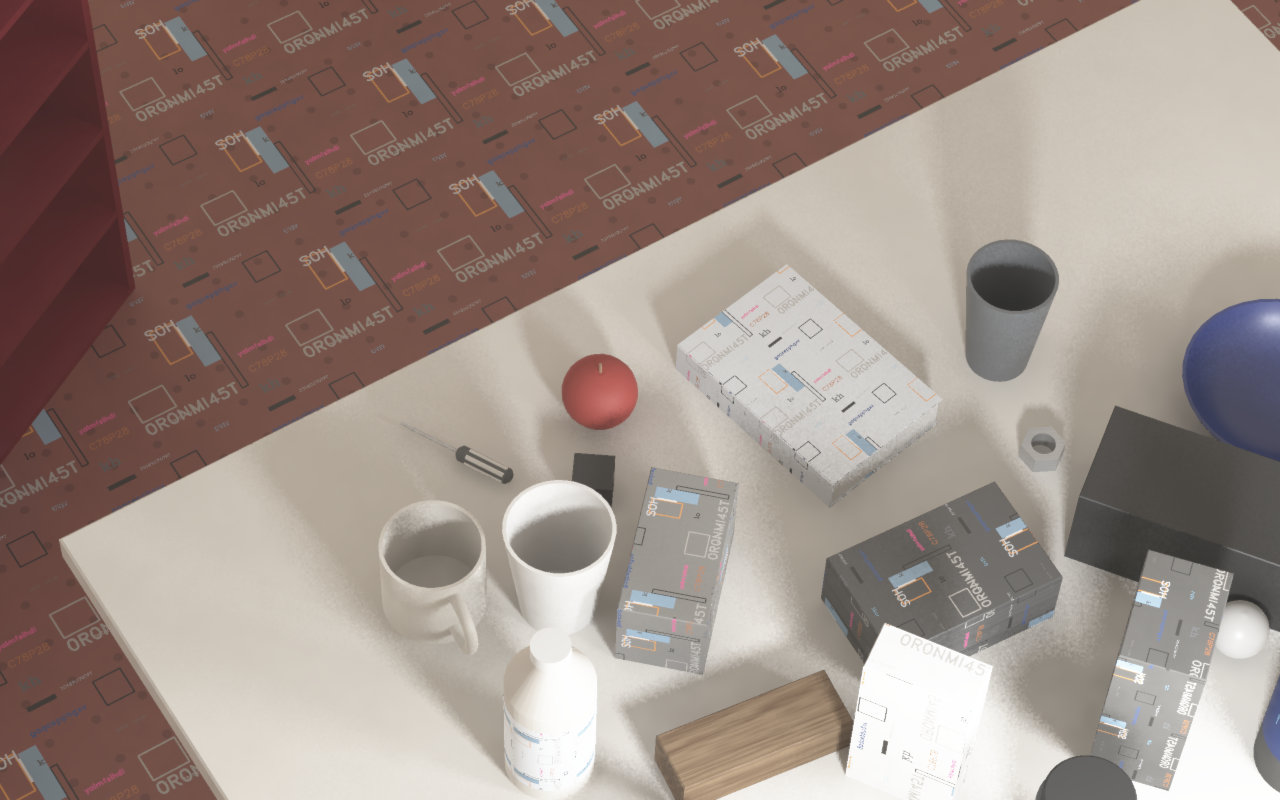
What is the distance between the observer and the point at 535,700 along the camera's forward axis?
95.57 inches

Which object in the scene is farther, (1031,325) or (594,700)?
(1031,325)

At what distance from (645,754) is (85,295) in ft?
4.25

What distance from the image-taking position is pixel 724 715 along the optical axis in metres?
2.53

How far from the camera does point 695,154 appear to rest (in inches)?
148.94

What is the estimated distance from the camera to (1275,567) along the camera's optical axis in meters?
2.57

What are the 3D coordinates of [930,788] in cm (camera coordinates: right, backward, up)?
(21.8, -250.9, -29.2)

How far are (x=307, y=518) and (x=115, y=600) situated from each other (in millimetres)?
166

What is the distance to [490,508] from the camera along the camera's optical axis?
2.68m

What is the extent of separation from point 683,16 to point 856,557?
4.698ft

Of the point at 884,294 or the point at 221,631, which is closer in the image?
the point at 221,631

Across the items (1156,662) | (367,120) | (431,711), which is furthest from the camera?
(367,120)

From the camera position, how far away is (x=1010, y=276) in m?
2.74

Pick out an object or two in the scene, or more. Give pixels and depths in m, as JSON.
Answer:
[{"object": "mug", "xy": [434, 573], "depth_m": 2.639}]

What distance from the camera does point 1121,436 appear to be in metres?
2.63

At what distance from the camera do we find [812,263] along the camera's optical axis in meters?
2.83

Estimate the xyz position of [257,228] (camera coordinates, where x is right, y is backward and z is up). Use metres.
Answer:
(-0.424, -3.707, 0.190)

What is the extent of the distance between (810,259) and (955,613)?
0.40 metres
